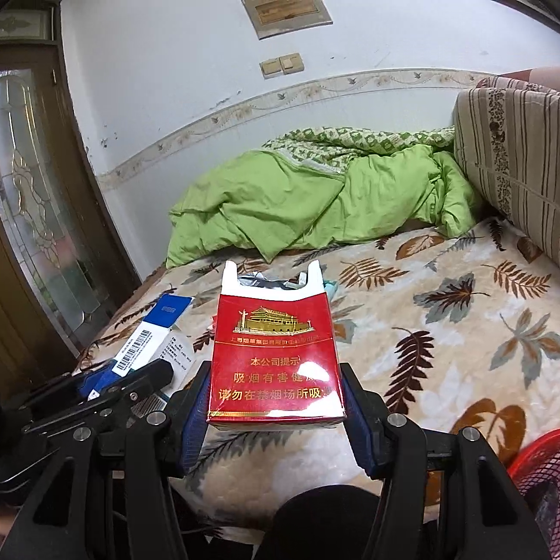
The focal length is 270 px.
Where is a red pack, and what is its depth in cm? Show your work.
Pixel: (275, 358)
Opposite edges: (213, 345), (335, 344)
Size in the image = √((335 − 213)² + (345 − 344)²) = 122 px
Actual size ≈ 5.3 cm
Depth = focal length × actual size / size in the image = 270 × 5.3 / 122 = 11.7 cm
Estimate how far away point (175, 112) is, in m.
0.910
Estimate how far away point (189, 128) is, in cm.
94.9
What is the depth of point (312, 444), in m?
0.271
